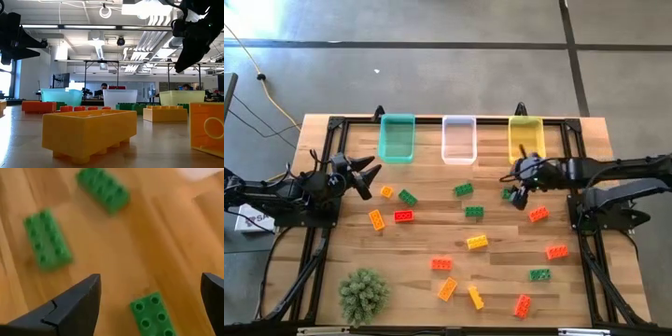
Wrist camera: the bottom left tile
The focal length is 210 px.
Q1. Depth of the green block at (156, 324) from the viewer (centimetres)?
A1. It's about 19.3 cm away.

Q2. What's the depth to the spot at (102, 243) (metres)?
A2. The depth is 0.242 m.

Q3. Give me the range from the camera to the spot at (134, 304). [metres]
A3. Close to 0.200 m.

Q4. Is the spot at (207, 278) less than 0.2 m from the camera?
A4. yes

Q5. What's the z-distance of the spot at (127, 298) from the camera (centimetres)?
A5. Somewhere near 22.2 cm.

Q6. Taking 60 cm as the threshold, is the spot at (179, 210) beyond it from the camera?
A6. no

